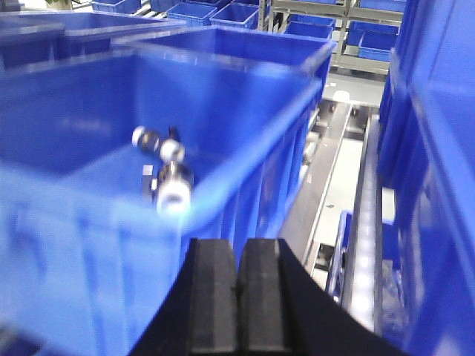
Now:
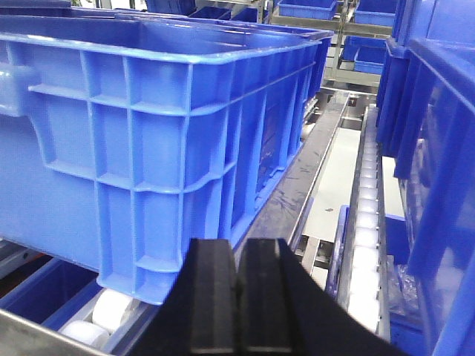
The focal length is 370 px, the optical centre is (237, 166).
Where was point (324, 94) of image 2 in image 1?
[326, 105]
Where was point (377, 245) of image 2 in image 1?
[373, 314]
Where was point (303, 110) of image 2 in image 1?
[301, 153]
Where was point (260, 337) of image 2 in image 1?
on the gripper
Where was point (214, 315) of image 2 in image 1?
on the gripper
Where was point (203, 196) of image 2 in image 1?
hidden
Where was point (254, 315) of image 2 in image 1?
on the gripper
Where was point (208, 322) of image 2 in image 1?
on the gripper
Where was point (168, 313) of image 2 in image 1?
on the gripper
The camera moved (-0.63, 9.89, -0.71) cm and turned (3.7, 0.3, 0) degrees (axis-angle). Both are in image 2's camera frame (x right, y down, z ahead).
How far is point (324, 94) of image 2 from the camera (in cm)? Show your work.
In image 1: (326, 105)
Lens distortion: small
With the camera's turn undone = (326, 105) rotated by (-3.7, -0.3, 0) degrees = (323, 129)
Disparity in y = 129 - 94 = 35 px
Pixels from centre = 129 - 166 = -37 px
Depth = (focal length × move down - pixels from centre × move ahead) / disparity = (370 × 9.89 - (-37) × (-0.71)) / 35 = (3659.3 - 26.27) / 35 = 3633.03 / 35 = 103.8 cm
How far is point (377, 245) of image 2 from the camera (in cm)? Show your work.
In image 1: (373, 314)
Lens distortion: small
With the camera's turn undone = (373, 314) rotated by (-3.7, -0.3, 0) degrees = (375, 342)
Disparity in y = 342 - 245 = 97 px
Pixels from centre = 342 - 166 = 176 px
Depth = (focal length × move down - pixels from centre × move ahead) / disparity = (370 × 9.89 - 176 × (-0.71)) / 97 = (3659.3 - (-124.96)) / 97 = 3784.26 / 97 = 39.0 cm
